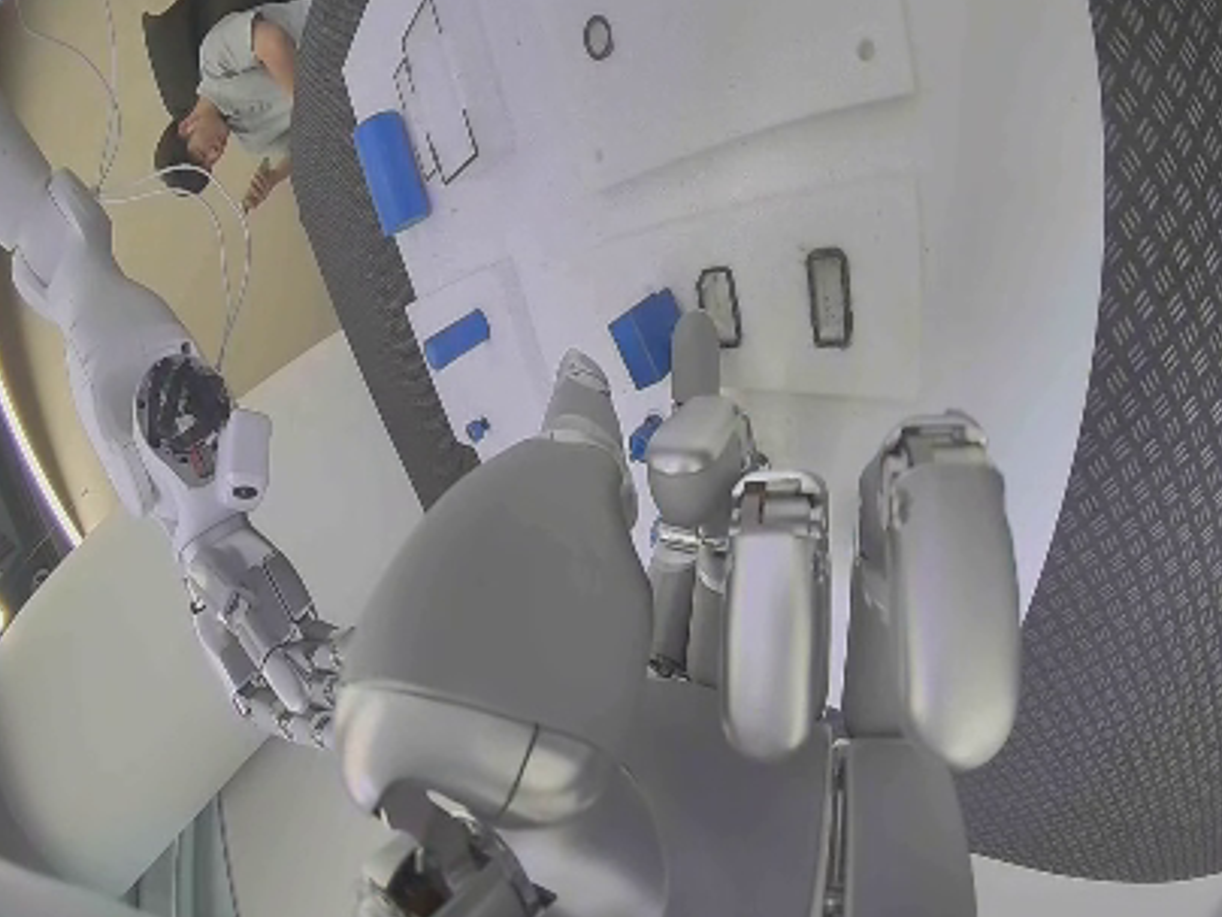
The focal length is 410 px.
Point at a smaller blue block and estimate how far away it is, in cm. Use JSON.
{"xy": [470, 331], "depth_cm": 20.5}
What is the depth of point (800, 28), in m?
0.074
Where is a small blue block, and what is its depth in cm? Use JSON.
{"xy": [382, 146], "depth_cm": 18.8}
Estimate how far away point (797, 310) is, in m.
0.110
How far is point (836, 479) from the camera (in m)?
0.131
